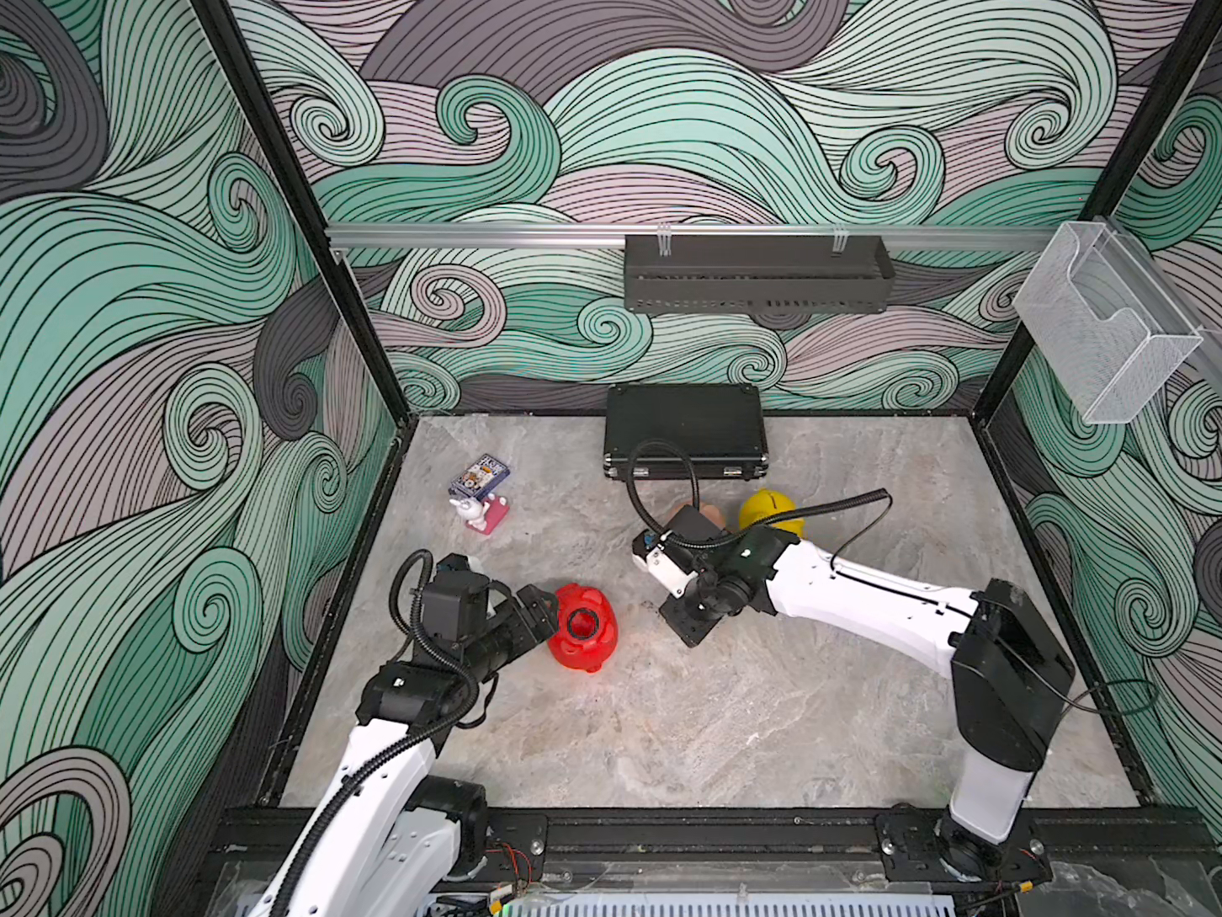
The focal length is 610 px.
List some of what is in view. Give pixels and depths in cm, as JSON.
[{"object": "card box", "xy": [486, 472], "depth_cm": 112.2}, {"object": "clear plastic holder", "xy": [1101, 323], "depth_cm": 80.6}, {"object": "black case", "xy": [680, 431], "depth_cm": 114.5}]
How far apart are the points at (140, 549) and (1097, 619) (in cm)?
128.6
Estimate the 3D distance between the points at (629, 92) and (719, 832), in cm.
97.9
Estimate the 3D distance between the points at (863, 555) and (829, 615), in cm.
49.5
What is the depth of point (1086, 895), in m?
0.719
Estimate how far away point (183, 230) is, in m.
0.718
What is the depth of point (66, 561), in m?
0.576
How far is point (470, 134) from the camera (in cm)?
87.1
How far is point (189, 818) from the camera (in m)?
0.722
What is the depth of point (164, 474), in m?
0.690
